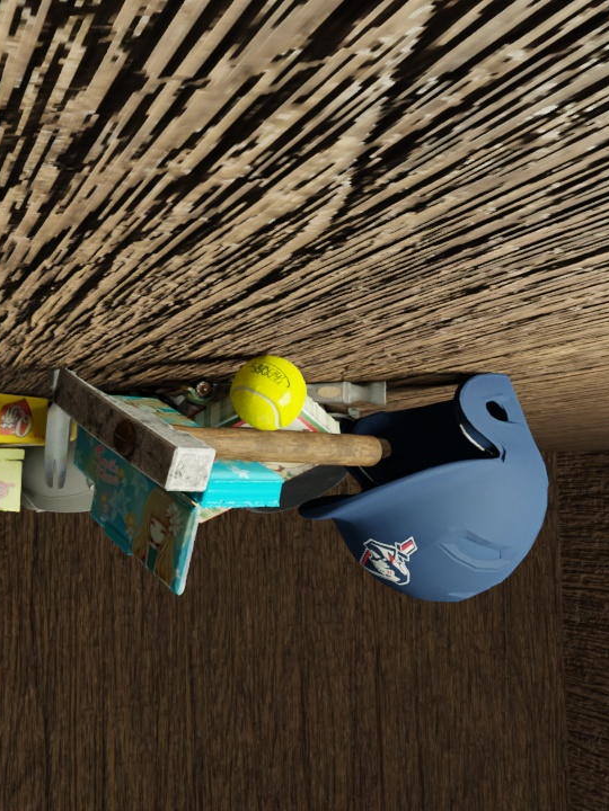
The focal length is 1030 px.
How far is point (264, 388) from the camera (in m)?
0.878
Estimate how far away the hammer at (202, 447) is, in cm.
96.6
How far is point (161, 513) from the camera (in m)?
0.958
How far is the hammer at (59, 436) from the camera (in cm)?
114.8
